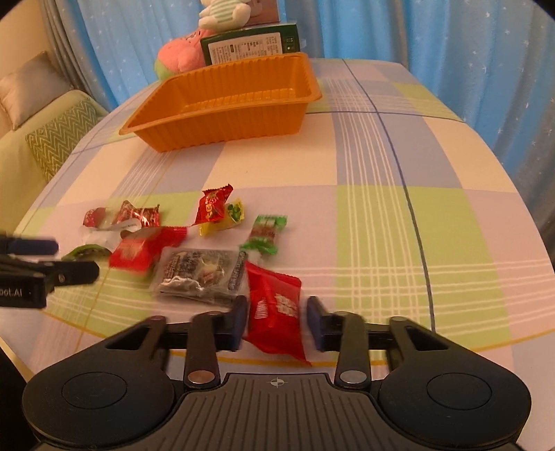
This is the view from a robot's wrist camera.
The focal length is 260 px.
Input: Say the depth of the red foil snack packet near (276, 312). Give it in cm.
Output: 14.2 cm.
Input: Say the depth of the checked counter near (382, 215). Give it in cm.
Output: 22.3 cm.
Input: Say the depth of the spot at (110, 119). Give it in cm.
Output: 51.6 cm.
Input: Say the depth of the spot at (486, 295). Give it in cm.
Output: 15.7 cm.
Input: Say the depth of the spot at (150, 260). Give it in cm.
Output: 18.9 cm.
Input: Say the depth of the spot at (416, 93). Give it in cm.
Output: 39.4 cm.
